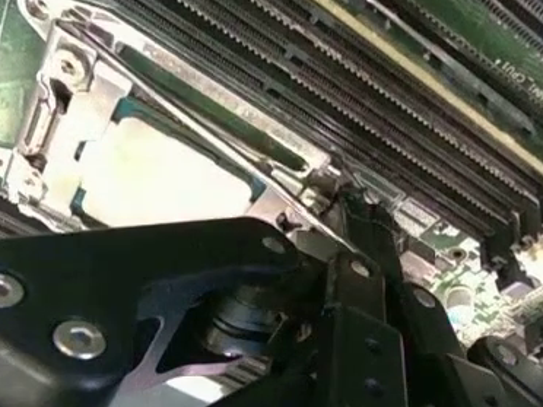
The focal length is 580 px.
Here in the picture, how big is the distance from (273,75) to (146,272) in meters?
0.067

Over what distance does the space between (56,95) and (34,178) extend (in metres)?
0.031

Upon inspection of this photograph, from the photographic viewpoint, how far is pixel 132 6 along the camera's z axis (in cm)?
13.6

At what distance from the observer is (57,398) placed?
67 mm

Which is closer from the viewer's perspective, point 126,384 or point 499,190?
point 126,384

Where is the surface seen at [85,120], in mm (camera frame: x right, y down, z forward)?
(-47, -21, 154)

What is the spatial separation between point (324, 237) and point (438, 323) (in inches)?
1.34

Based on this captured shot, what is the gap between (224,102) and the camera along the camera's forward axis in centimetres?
14.7

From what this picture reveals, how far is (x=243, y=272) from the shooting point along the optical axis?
0.104m

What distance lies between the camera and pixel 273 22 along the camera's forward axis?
130mm

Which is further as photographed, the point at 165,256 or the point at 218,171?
the point at 218,171

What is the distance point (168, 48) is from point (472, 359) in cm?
9.7

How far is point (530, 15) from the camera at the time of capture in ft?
0.356

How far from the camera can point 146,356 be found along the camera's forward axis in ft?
0.318

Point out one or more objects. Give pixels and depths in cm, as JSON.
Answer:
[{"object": "thin metal lever", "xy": [206, 136], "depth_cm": 15.1}]

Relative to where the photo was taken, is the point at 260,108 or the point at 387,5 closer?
the point at 387,5

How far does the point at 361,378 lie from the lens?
79mm

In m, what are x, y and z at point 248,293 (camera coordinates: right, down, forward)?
(-0.004, 0.017, 0.108)
